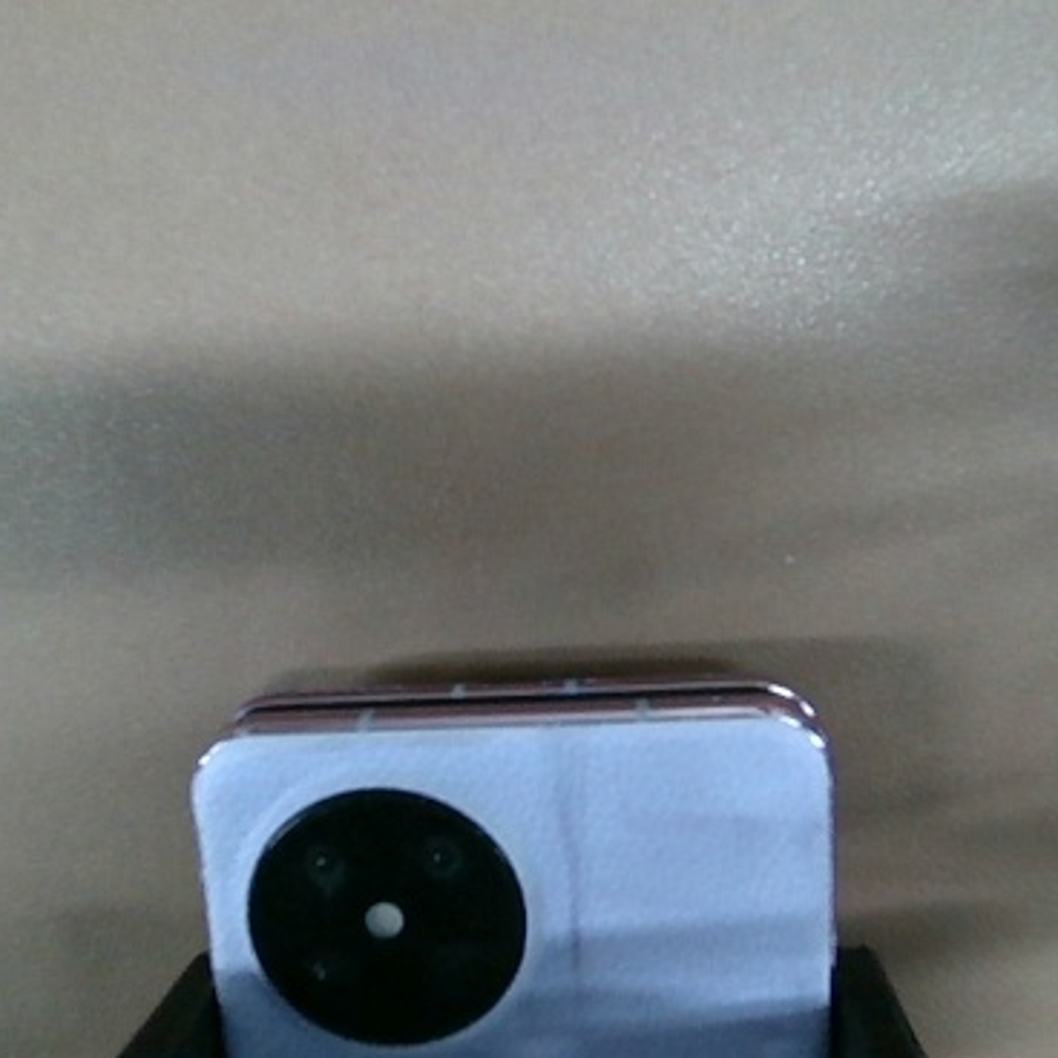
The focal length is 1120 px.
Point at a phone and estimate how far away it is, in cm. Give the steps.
Location: (527, 930)
Endpoints: (214, 968), (829, 968)
Size in pixels = 829 - 214 = 615 px
True size ~ 7.1 cm
Depth = focal length * true size / size in pixels = 1120 * 7.1 / 615 = 12.9 cm
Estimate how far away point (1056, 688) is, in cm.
15.5
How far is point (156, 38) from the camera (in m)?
0.141
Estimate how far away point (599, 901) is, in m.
0.126
